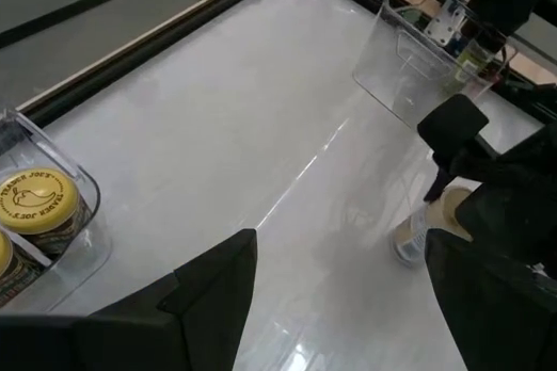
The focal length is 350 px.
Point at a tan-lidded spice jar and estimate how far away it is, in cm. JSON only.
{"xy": [38, 207], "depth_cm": 24.1}
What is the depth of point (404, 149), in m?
0.518
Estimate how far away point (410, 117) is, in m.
0.519
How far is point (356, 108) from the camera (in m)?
0.533
